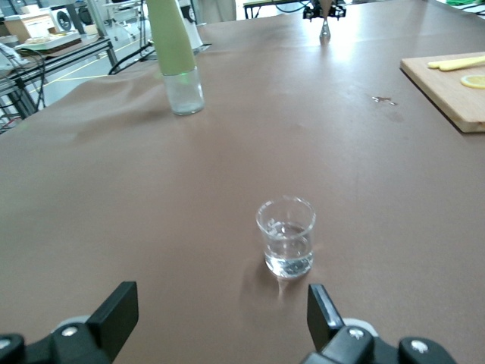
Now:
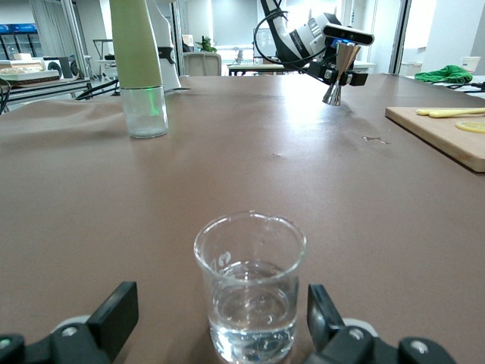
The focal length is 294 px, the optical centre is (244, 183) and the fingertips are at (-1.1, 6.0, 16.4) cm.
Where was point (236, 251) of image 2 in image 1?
[277, 217]
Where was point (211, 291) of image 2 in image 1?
[265, 239]
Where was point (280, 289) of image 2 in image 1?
[303, 237]
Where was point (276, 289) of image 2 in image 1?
[301, 237]
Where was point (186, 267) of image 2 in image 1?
[243, 224]
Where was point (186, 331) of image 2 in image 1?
[251, 262]
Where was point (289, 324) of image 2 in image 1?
[309, 254]
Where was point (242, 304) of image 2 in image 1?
[282, 246]
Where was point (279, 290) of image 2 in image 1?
[303, 238]
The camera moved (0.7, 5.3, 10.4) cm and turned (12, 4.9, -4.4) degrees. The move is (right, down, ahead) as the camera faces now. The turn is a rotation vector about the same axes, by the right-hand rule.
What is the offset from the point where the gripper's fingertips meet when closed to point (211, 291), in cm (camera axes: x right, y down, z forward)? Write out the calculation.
Same point in image 1: (265, 239)
Lens distortion: small
With the camera's turn undone = (265, 239) rotated by (-12, -4.9, 4.4) degrees = (233, 307)
Disparity in x = 233 - 211 = 22 px
Pixels from centre = 233 - 244 = -11 px
Depth = (focal length * move right - pixels from centre * move ahead) / disparity = (294 * 0.7 - (-11) * 10.4) / 22 = (205.8 - (-114.4)) / 22 = 320.2 / 22 = 14.6 cm
Right of the camera = (x - centre x) * depth / focal length = (211 - 244) * 14.6 / 294 = -1.6 cm
Down from the camera = (y - centre y) * depth / focal length = (291 - 183) * 14.6 / 294 = 5.4 cm
From the fingertips = (right, down, depth) - fingertips = (-1.6, 5.4, 14.6) - (-1.1, 6.0, 16.4) = (-0.5, -0.6, -1.8) cm
Would the fingertips close on that exact spot? yes
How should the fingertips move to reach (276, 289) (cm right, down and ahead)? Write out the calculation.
Same point in image 1: (301, 237)
Lens distortion: small
With the camera's turn undone = (301, 237) rotated by (-12, -4.9, 4.4) degrees = (271, 307)
Disparity in y = 307 - 289 = 18 px
Pixels from centre = 307 - 183 = 124 px
Depth = (focal length * move down - pixels from centre * move ahead) / disparity = (294 * 5.3 - 124 * 10.4) / 18 = (1558.2 - 1289.6) / 18 = 268.6 / 18 = 14.9 cm
Right of the camera = (x - centre x) * depth / focal length = (276 - 244) * 14.9 / 294 = 1.6 cm
Down from the camera = (y - centre y) * depth / focal length = (289 - 183) * 14.9 / 294 = 5.4 cm
From the fingertips = (right, down, depth) - fingertips = (1.6, 5.4, 14.9) - (-1.1, 6.0, 16.4) = (2.7, -0.6, -1.5) cm
Would the fingertips close on that exact spot? maybe
